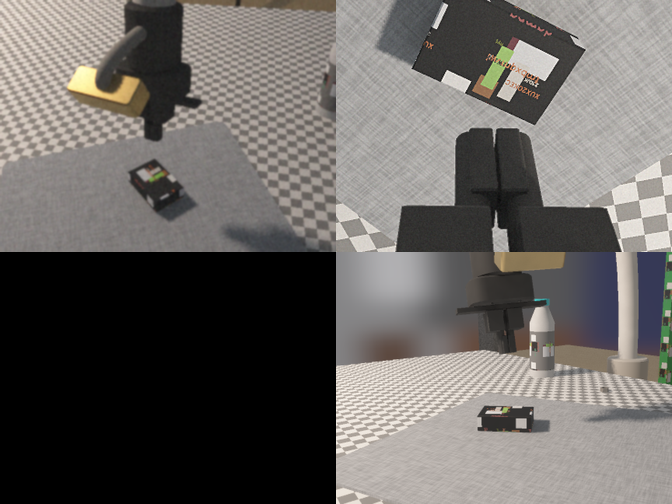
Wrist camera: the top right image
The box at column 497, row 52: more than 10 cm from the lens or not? yes
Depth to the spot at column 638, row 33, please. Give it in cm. 19.5 cm
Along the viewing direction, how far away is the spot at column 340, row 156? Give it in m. 0.227 m
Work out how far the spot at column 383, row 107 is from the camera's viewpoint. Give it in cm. 21.1 cm
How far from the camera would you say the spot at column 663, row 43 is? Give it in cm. 19.8 cm
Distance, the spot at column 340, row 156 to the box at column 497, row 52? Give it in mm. 118 mm
